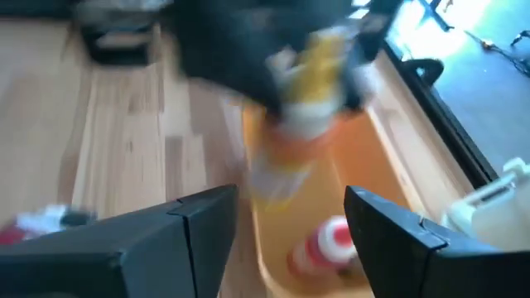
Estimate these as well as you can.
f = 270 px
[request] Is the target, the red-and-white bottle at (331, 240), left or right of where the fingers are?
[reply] Right.
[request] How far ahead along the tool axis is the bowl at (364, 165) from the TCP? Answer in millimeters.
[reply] 188 millimeters.
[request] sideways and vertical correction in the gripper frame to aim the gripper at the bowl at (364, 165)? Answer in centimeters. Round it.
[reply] Right 10 centimeters / down 7 centimeters.
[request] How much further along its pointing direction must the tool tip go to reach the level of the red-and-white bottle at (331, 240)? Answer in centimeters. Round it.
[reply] 6 centimeters.
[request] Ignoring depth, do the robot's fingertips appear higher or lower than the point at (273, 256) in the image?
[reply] Higher.
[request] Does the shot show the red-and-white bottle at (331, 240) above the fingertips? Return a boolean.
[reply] False.
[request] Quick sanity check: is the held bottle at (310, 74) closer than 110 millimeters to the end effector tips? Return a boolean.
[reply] True
